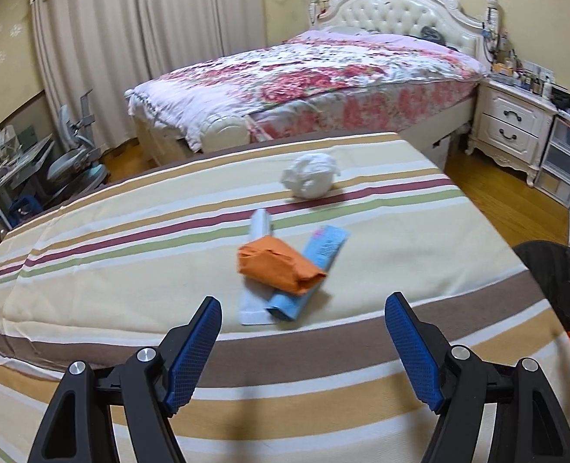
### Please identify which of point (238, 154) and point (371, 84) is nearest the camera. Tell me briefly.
In the depth comparison of point (238, 154) and point (371, 84), the closer one is point (238, 154).

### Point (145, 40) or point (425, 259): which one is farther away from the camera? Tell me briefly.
Of point (145, 40) and point (425, 259), the one farther from the camera is point (145, 40).

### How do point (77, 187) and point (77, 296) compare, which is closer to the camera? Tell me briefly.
Out of point (77, 187) and point (77, 296), closest to the camera is point (77, 296).

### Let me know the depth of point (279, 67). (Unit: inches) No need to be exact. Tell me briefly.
From where the picture was taken, point (279, 67) is about 31 in away.

